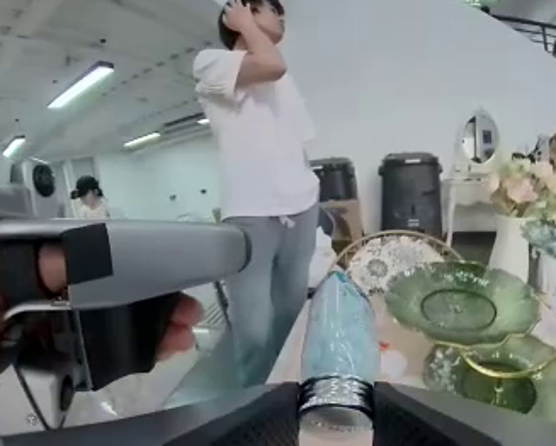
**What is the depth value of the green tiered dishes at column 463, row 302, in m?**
0.28 m

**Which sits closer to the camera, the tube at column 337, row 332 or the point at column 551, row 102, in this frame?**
The tube at column 337, row 332

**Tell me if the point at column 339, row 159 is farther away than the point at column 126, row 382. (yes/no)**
Yes

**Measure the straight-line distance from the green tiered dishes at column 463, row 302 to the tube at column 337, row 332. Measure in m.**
0.28 m

